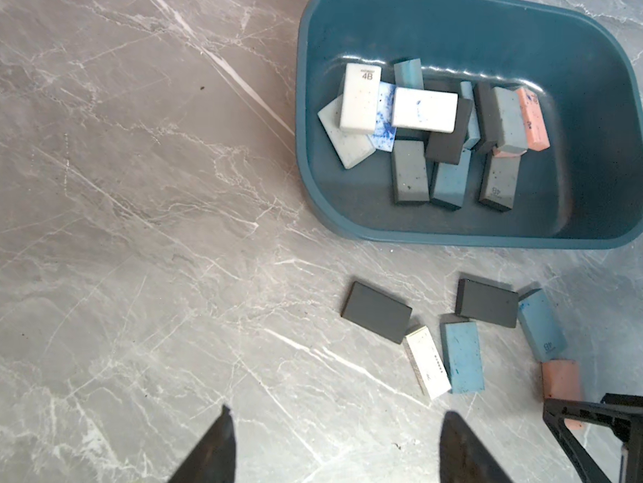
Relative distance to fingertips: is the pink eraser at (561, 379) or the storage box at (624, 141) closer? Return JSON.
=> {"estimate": "pink eraser"}
